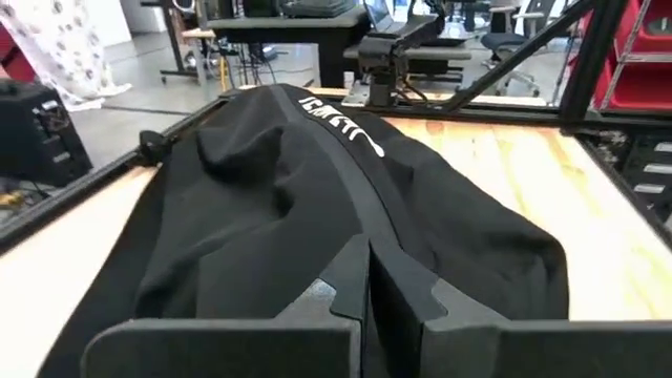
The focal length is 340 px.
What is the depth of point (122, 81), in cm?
450.7
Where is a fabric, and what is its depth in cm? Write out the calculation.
Position in the image: (49, 27)
Opposite edges: (31, 65), (93, 26)
Apparent size = sqrt((93 - 31)^2 + (65 - 26)^2) = 73 px
Actual size ≈ 69.6 cm
Distance from the camera = focal length * actual size / apparent size = 340 * 69.6 / 73 = 324.2 cm
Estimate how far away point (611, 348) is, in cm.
3.5
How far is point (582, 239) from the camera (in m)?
0.389
